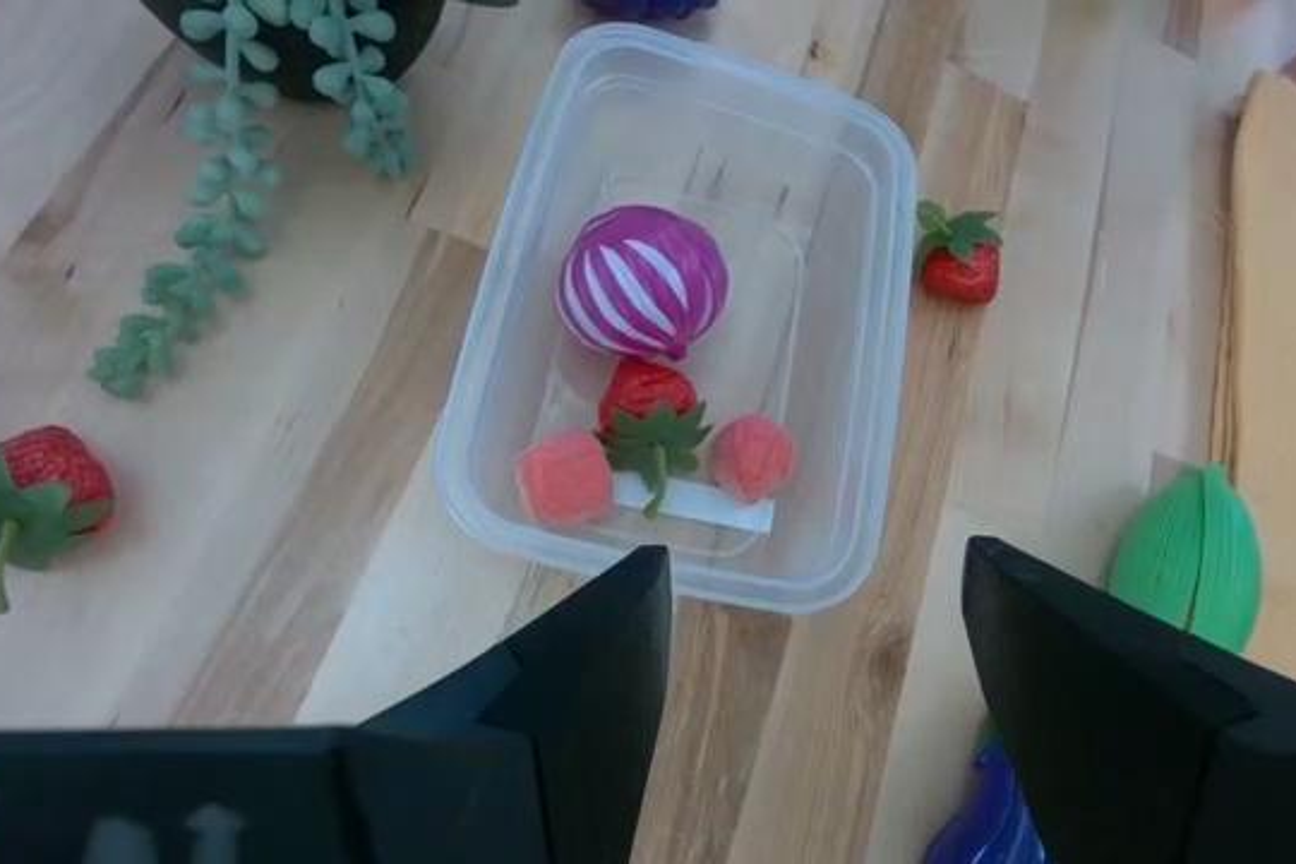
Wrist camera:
A grasp on the striped purple ball requires a jaw opening of about 5cm.
The image puts the red strawberry located at (646, 385) at a depth of 24cm.
